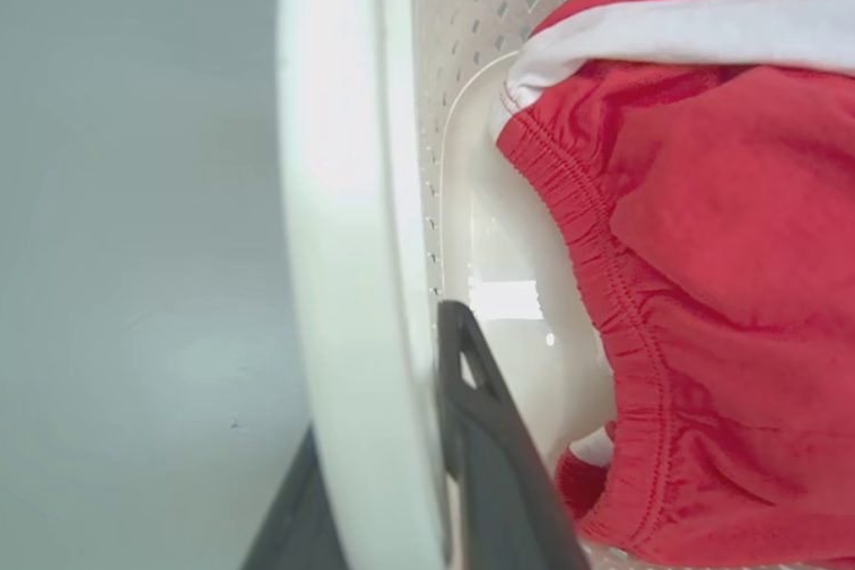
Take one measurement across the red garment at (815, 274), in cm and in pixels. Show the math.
Actual size ≈ 13.5 cm
Endpoints: (815, 73), (815, 561)
Size in pixels = 561 − 73 = 488 px
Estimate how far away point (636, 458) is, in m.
0.159
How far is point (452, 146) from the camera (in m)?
0.190
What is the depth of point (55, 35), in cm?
20.6
